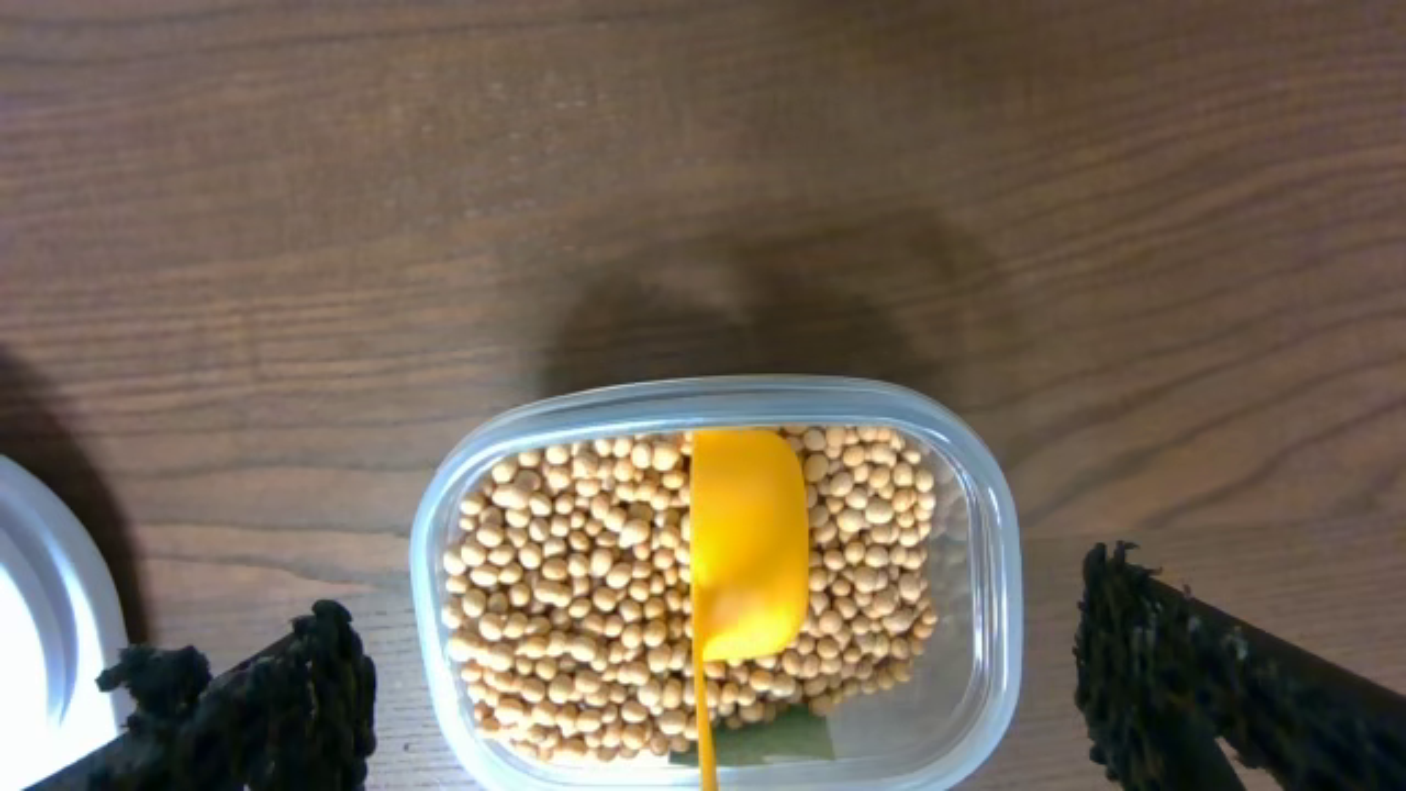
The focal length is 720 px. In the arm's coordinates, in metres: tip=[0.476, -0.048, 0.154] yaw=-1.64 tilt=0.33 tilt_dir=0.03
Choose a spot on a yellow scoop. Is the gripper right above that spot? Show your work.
Yellow scoop: at (745, 539)
Where the gripper would land: (711, 482)
Gap right in the picture ≈ 0.009 m
Gap up in the picture ≈ -0.015 m
Picture right, in the arm's axes = (cos(yaw), sin(yaw)) = (cos(-1.64), sin(-1.64)) = (-0.069, -0.998)
Picture up, in the arm's axes = (-sin(yaw), cos(yaw)) = (0.998, -0.069)
Move = gap right · picture right + gap up · picture up = 0.009 · (-0.069, -0.998) + (-0.015) · (0.998, -0.069) = (-0.016, -0.008) m
New position = tip + move = (0.476, -0.048) + (-0.016, -0.008) = (0.460, -0.056) m
Length of the move = √((-0.016)² + (-0.008)²) = 0.018 m
Lined up (within 0.02 m)? 0.018 < 0.02, so yes
